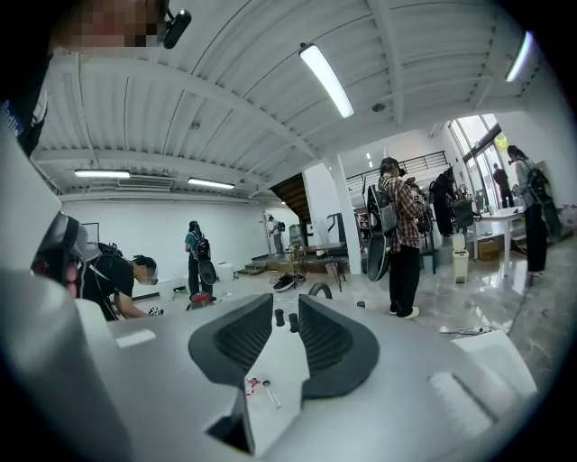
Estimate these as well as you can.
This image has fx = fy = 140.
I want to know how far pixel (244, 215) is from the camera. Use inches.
207.3 in.
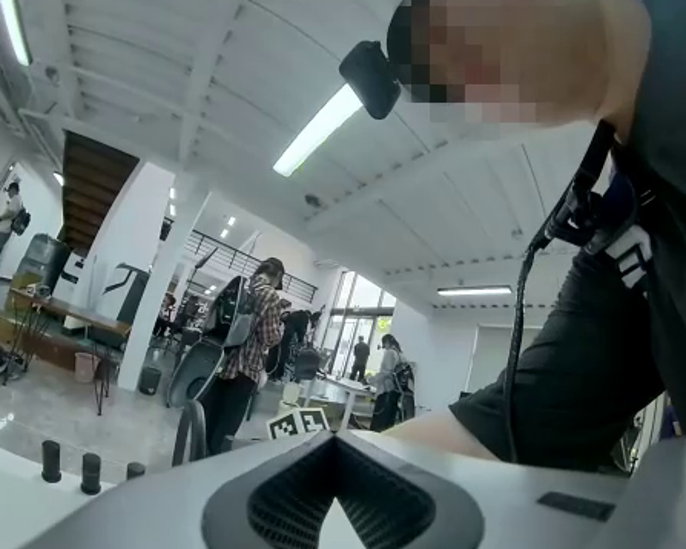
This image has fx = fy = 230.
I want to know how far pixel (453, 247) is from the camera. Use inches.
123.2 in.
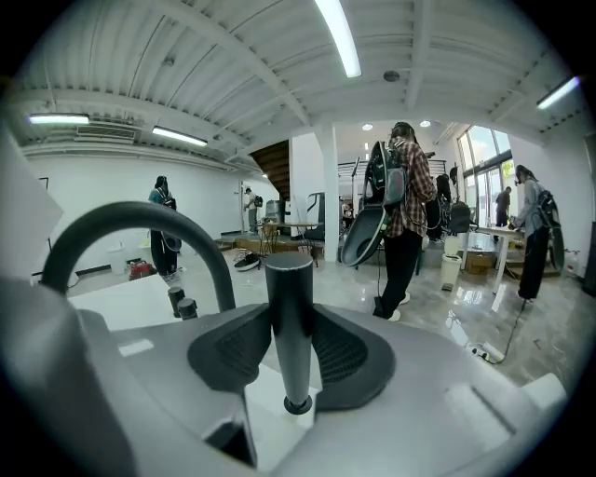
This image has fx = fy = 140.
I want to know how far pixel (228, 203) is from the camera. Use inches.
187.1 in.
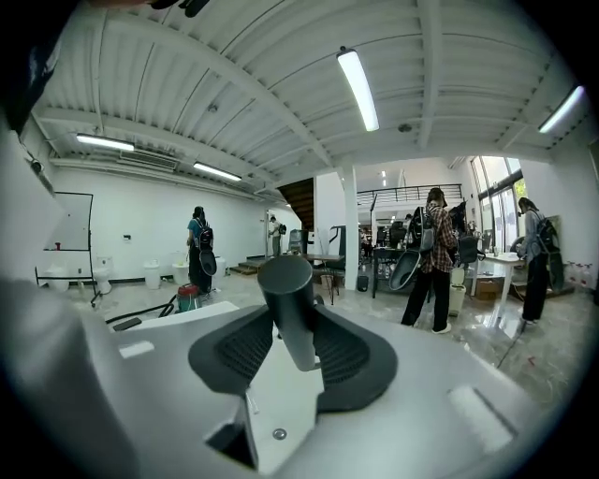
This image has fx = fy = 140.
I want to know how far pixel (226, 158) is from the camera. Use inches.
106.2 in.
